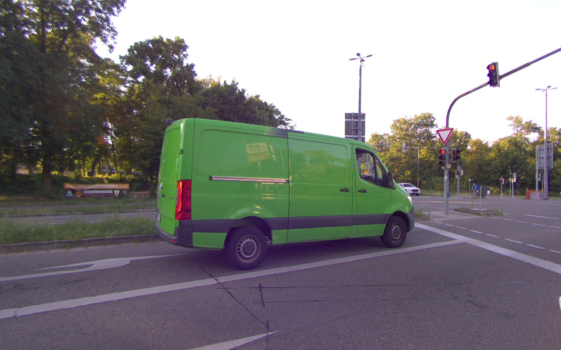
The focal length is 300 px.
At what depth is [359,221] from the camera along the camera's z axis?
20.7ft

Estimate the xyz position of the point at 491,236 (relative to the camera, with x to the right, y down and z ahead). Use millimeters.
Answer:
(5650, 1579, 8111)

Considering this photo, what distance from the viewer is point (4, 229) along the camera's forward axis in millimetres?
6018

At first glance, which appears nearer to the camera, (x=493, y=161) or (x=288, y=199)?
(x=288, y=199)

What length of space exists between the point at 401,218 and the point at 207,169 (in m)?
4.72

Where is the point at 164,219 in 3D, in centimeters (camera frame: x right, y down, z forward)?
(-181, 67, 472)

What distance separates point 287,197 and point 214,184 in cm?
133

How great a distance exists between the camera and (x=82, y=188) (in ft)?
69.8

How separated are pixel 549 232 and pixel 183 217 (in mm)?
10267

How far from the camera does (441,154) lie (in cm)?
7681

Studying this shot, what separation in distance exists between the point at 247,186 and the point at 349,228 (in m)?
2.44

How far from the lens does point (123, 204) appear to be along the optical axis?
54.9ft

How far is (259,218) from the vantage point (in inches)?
206

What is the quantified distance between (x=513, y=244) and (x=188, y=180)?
747cm

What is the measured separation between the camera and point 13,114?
1779 cm

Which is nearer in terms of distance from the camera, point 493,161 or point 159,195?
point 159,195

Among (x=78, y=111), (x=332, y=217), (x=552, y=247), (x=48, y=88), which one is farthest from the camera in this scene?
(x=78, y=111)

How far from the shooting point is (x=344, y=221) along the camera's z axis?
237 inches

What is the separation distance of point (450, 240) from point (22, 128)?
2125 centimetres

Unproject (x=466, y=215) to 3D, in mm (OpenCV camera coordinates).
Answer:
(8170, 1704, 13342)

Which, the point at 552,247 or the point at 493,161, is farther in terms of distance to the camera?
the point at 493,161

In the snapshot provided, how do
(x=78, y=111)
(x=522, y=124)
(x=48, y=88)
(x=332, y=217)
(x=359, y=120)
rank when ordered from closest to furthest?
(x=332, y=217) < (x=48, y=88) < (x=78, y=111) < (x=359, y=120) < (x=522, y=124)

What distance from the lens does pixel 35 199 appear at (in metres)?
18.3
